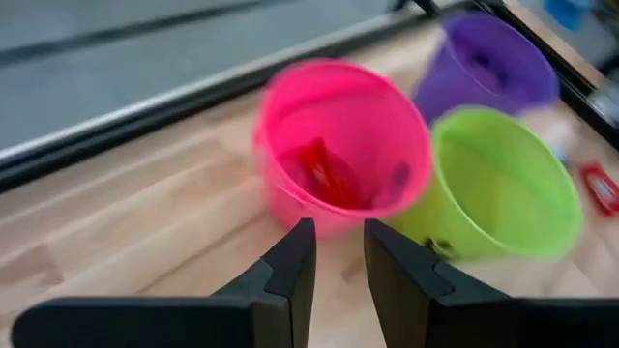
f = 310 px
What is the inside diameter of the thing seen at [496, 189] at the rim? Around 14 cm
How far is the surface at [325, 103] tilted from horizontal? Around 76 deg
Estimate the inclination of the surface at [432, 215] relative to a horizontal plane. Around 81 deg
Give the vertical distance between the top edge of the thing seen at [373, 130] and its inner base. Around 11 cm
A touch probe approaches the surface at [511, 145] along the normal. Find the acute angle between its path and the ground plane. Around 10 deg
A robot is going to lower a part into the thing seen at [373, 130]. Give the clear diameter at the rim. Around 14 cm
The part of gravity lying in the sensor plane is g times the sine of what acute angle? Around 30 deg
